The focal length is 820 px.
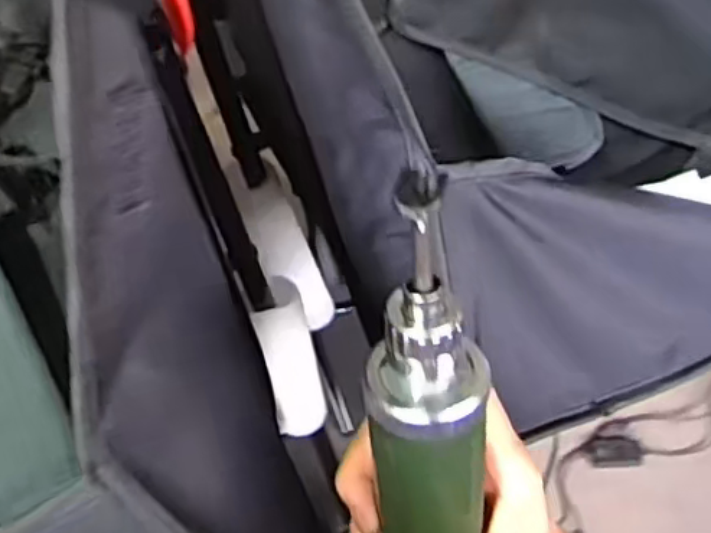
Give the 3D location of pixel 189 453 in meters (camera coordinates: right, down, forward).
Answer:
(-0.061, 0.070, 0.316)

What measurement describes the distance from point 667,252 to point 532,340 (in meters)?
0.085

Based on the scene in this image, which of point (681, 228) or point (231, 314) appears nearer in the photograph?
point (231, 314)

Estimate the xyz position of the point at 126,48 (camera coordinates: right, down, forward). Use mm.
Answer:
(-62, -60, 236)

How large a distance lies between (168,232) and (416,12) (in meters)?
0.371

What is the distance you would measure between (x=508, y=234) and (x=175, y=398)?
160 millimetres

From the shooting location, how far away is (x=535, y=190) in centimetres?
36.5

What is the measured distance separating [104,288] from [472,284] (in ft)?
0.570

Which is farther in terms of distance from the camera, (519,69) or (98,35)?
(519,69)

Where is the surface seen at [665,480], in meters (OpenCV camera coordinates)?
(0.625, 0.432, 1.592)

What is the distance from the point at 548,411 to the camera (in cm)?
41.7

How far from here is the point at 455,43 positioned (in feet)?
1.896

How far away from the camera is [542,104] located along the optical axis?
0.544 meters

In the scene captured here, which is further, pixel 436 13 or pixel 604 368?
pixel 436 13

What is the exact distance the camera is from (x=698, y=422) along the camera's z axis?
1.612 meters

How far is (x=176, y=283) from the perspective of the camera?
0.304m

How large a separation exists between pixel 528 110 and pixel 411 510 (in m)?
0.325

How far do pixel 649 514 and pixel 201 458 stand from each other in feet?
4.815

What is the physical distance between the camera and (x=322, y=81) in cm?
34.5

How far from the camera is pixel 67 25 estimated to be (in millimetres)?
201

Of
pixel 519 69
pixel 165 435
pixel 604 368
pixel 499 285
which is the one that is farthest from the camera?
pixel 519 69

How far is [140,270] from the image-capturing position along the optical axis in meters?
0.273

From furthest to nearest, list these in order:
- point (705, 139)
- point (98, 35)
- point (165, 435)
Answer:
point (705, 139) → point (165, 435) → point (98, 35)
